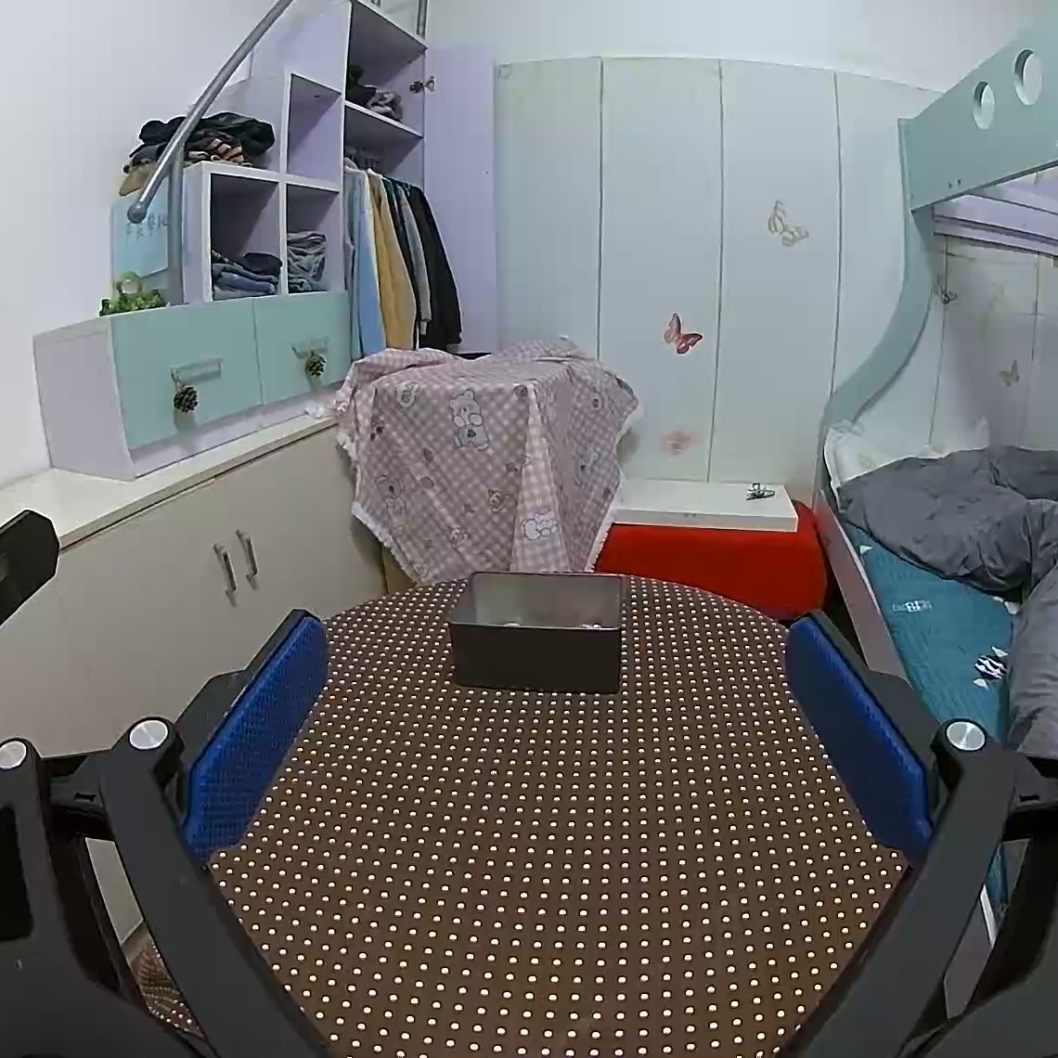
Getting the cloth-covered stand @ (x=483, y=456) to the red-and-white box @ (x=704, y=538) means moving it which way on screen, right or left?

Right.

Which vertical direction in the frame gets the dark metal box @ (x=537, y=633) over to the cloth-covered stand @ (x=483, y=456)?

Up.

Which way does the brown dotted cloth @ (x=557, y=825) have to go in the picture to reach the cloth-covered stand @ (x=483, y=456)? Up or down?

Up.

